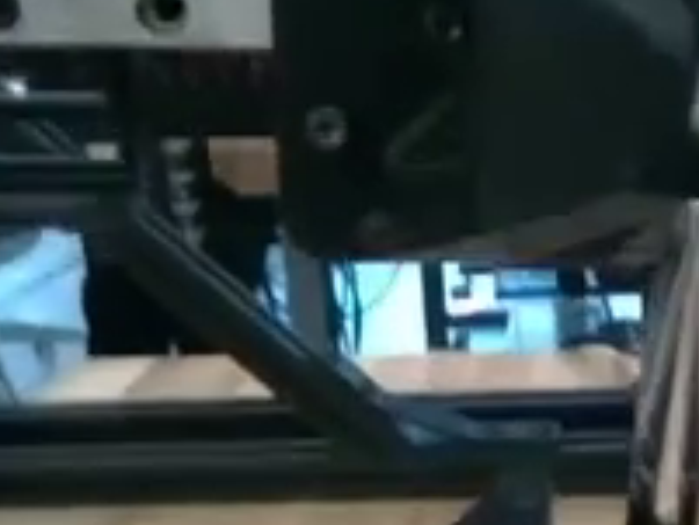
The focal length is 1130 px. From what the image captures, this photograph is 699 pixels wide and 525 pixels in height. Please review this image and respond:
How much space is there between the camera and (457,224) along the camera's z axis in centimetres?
12.9

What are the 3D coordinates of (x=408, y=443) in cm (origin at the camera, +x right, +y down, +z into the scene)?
(2.6, 7.5, 47.3)

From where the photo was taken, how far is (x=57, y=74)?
15.9cm

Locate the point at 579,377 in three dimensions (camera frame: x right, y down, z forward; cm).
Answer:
(11.6, 5.8, 56.2)

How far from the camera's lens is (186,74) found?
15.7 centimetres

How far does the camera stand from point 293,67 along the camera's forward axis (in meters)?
0.134

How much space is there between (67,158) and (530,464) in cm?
33.2

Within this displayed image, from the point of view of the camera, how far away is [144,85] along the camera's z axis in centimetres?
15.9

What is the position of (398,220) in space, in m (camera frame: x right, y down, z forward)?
(0.006, -0.005, 0.136)

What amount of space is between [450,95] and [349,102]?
0.012m

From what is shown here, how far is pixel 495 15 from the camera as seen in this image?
101mm

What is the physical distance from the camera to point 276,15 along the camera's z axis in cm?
13.3

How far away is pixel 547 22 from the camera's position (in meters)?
0.096

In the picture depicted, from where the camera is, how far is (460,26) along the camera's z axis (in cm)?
13.2
